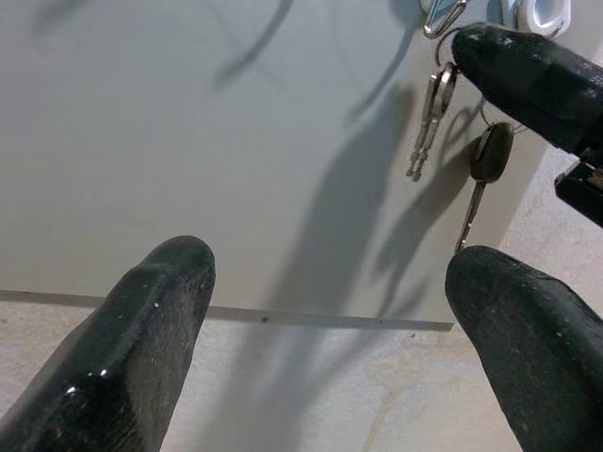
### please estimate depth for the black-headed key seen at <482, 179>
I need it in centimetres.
Roughly 20.7cm.

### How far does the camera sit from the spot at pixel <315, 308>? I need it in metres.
Roughly 0.232m.

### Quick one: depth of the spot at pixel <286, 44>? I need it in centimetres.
Roughly 16.6cm.

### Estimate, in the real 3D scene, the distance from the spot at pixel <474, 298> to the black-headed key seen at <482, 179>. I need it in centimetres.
Roughly 13.7cm.

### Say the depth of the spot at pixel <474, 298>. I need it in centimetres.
Roughly 9.0cm.

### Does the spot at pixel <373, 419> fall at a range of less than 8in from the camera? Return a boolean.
False

